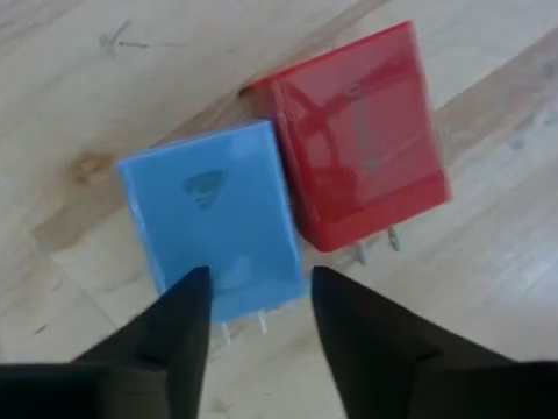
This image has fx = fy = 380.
[request] If a banner gradually covered the image from the bottom up, which of the blue charger at <204, 184> or the red charger at <345, 104> would be hidden first?
[reply] the blue charger
[request] If sunlight bounced off a mirror at the blue charger at <204, 184> and landed on the red charger at <345, 104>, which way in the frame would the reflected light travel, right or left?
[reply] right
